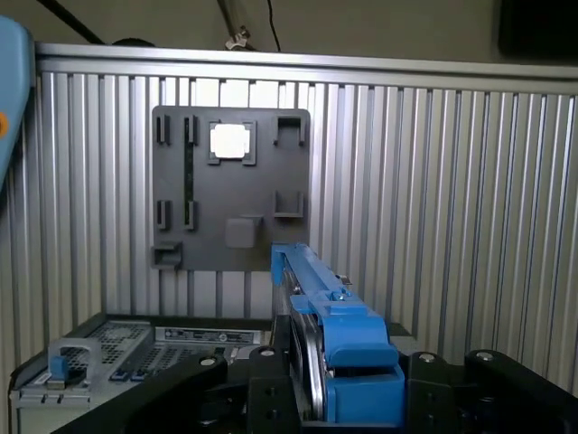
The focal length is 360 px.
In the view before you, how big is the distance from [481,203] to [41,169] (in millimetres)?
604

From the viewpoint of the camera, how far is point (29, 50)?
0.435 meters

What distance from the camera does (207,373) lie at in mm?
103

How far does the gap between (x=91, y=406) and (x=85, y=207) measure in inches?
10.21

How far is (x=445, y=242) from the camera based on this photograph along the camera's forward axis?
500 millimetres

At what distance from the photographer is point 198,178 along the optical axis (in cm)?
47.4

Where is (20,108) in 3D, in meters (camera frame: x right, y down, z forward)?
(-0.329, -0.140, 0.433)

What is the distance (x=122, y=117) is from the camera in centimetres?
47.5

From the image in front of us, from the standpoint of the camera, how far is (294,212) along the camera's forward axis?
48.0cm

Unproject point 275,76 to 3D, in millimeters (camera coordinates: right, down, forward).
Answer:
(-17, -195, 478)

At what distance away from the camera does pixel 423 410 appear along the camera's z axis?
8.6cm

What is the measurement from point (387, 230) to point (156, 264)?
310 millimetres

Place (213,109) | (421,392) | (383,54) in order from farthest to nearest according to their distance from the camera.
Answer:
(383,54)
(213,109)
(421,392)

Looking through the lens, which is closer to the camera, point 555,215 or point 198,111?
point 198,111

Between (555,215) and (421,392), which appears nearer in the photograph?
(421,392)

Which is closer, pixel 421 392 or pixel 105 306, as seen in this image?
pixel 421 392

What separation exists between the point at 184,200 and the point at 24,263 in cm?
23.6

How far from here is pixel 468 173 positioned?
49.9 centimetres

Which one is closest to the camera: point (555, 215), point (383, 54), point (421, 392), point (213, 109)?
point (421, 392)

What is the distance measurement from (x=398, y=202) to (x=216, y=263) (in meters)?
0.263

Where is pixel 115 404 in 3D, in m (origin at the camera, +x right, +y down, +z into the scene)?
(-0.043, 0.045, 0.087)

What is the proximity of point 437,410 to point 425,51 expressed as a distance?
4.898ft

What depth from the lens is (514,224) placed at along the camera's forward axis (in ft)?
1.651
